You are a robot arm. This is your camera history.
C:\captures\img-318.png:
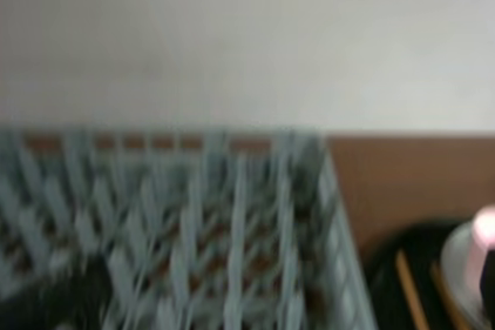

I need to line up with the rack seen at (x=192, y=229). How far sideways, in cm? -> 12.1 centimetres left.
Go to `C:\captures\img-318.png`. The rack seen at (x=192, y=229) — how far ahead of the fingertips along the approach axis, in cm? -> Around 27.4 centimetres.
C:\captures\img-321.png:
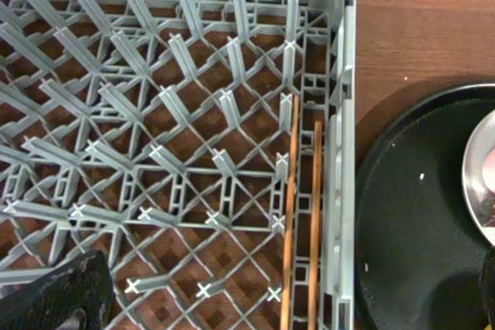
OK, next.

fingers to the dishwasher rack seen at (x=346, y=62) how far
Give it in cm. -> Around 26.9 centimetres.
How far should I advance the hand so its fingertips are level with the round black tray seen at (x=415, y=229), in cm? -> Around 23.9 centimetres.
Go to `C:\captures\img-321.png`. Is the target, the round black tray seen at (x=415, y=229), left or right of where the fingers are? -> Right.
